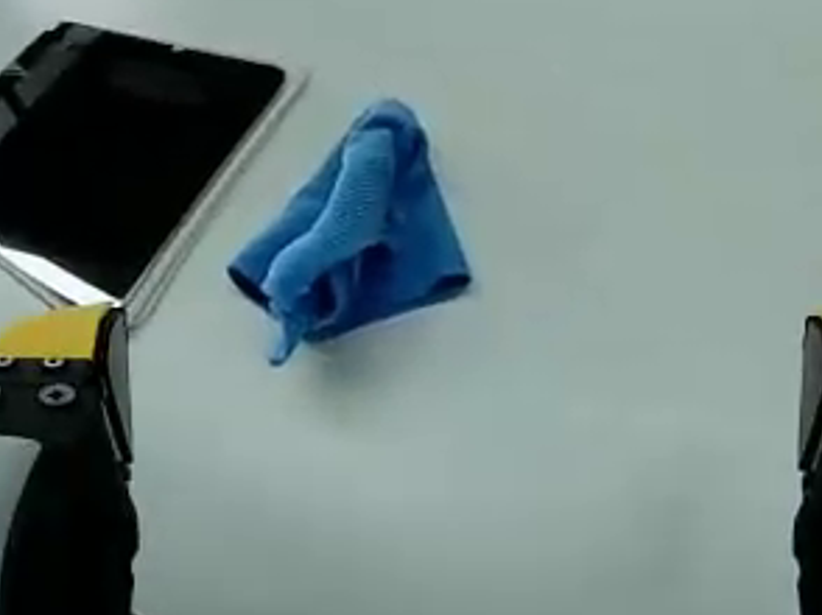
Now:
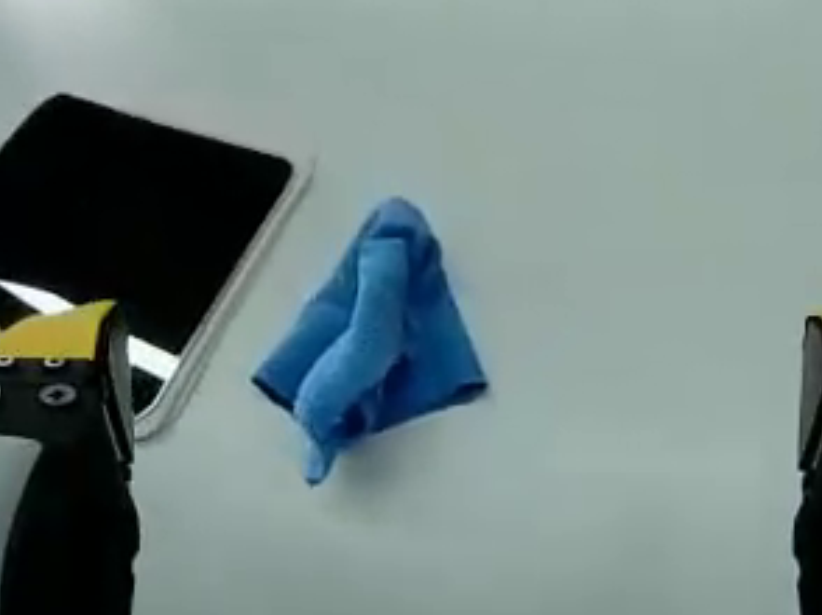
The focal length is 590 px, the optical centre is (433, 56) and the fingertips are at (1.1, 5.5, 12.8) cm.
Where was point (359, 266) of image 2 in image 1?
[343, 155]
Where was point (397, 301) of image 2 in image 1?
[381, 190]
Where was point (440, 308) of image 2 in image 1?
[426, 202]
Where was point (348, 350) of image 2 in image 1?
[322, 227]
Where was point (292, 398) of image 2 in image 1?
[264, 281]
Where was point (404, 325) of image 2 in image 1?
[387, 216]
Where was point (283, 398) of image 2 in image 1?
[258, 287]
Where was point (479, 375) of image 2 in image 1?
[463, 268]
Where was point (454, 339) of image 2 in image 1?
[439, 232]
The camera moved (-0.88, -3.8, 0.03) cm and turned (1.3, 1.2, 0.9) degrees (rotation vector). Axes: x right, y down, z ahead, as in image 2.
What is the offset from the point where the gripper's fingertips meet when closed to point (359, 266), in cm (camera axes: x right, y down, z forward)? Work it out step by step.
Match in image 1: (343, 155)
Lens distortion: too large to triangulate
Depth ≈ 21.5 cm
Right of the camera ≈ -2.8 cm
Down from the camera ≈ 8.1 cm
Offset = (right, down, depth) - fingertips = (-2.8, 8.1, 21.5) - (1.1, 5.5, 12.8) = (-3.9, 2.6, 8.7) cm
Between the fingers? no
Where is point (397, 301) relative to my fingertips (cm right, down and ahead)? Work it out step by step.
Match in image 1: (381, 190)
Lens distortion: too large to triangulate
Depth ≈ 19.8 cm
Right of the camera ≈ -1.3 cm
Down from the camera ≈ 8.8 cm
Offset = (right, down, depth) - fingertips = (-1.3, 8.8, 19.8) - (1.1, 5.5, 12.8) = (-2.4, 3.3, 7.0) cm
Between the fingers? no
